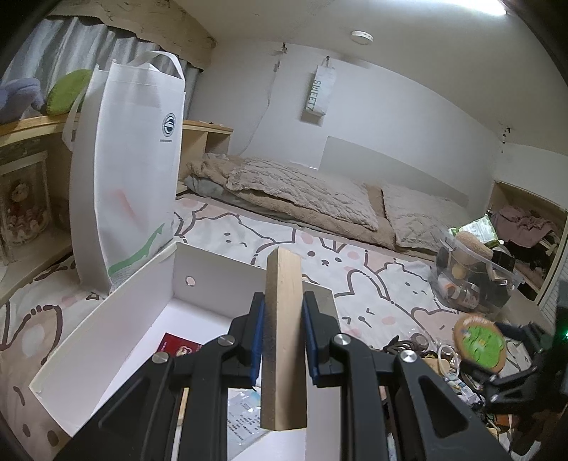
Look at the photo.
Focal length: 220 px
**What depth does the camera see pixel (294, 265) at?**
approx. 4.8 in

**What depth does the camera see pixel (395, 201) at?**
approx. 40.0 in

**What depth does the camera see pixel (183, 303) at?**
approx. 13.8 in

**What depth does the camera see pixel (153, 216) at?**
approx. 14.1 in

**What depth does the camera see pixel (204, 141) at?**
approx. 34.7 in

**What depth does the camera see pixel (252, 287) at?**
approx. 13.2 in

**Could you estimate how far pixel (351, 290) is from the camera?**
approx. 20.8 in

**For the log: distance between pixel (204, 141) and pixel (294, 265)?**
approx. 38.1 in

